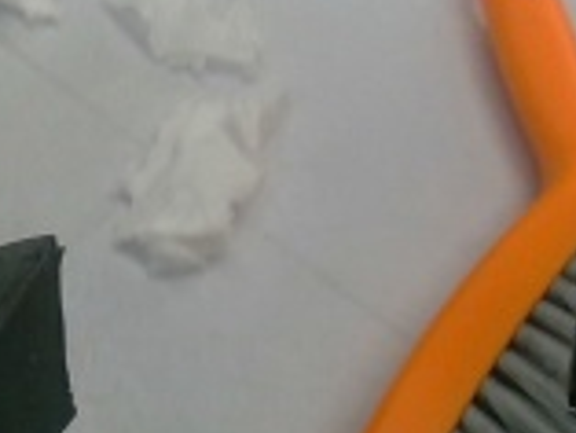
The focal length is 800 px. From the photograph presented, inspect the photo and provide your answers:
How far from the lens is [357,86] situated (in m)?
0.238

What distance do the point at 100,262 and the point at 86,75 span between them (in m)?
0.066

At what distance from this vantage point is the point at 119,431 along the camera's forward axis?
6.73 inches

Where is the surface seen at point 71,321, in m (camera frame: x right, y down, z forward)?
(-0.051, 0.025, 0.186)

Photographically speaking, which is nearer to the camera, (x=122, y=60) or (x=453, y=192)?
(x=453, y=192)

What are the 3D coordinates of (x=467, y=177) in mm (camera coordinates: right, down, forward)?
(49, -10, 220)

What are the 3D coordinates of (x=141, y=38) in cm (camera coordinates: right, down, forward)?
(-4.5, -5.4, 24.3)

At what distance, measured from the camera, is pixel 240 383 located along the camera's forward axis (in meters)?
0.180

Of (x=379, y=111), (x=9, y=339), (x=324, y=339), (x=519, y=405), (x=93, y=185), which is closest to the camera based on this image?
(x=9, y=339)

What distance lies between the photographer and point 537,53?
229mm

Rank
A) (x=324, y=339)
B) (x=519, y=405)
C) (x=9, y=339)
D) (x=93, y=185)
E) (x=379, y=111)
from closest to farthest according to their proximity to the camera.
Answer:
(x=9, y=339) → (x=519, y=405) → (x=324, y=339) → (x=93, y=185) → (x=379, y=111)

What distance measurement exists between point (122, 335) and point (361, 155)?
8.3 cm

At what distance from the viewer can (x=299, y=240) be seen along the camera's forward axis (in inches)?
8.03

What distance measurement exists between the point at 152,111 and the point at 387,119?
67 millimetres

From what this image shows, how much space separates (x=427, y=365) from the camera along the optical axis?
0.169 m

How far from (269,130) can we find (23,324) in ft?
0.487

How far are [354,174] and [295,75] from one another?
0.040 m

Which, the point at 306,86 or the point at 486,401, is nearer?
the point at 486,401

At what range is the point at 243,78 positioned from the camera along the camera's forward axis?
236 mm

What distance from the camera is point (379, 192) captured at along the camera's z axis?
8.46 inches

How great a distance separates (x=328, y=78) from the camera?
0.239 meters

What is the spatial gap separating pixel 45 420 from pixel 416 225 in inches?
5.41
